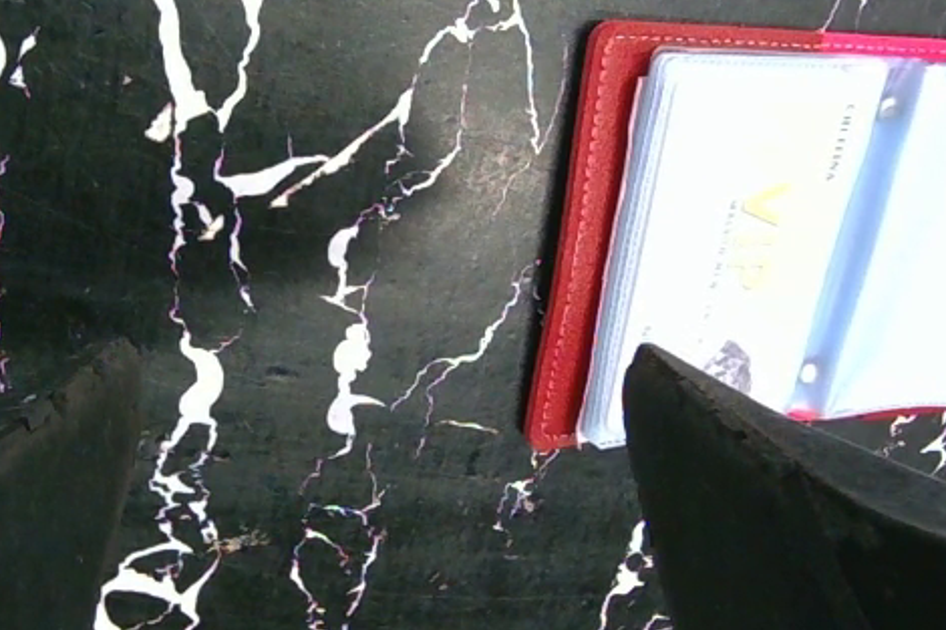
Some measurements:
Prompt: Current distance from fingertips to the card holder at column 572, row 248?
A. 65 mm
B. 45 mm
C. 92 mm
Response: A

